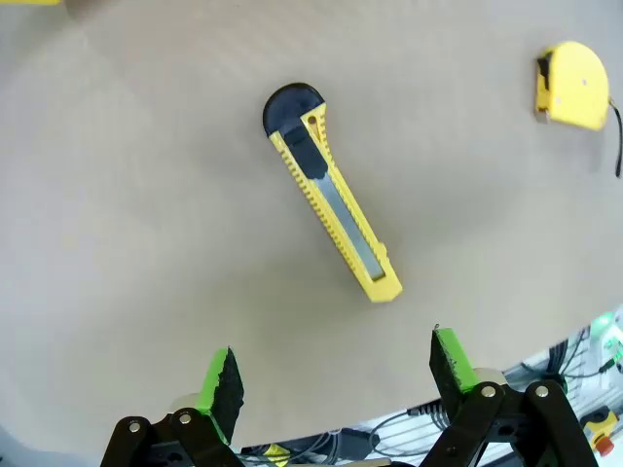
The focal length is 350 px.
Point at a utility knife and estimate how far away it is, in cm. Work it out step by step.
Location: (333, 191)
Opposite edges: (282, 86), (372, 301)
Apparent span = sqrt((372 - 282)^2 + (301 - 86)^2) = 233 px
True span ≈ 14.3 cm
Distance from the camera = focal length * true span / apparent span = 350 * 14.3 / 233 = 21.5 cm
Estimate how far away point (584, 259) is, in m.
0.227
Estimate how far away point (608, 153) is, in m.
0.200
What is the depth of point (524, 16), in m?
0.173
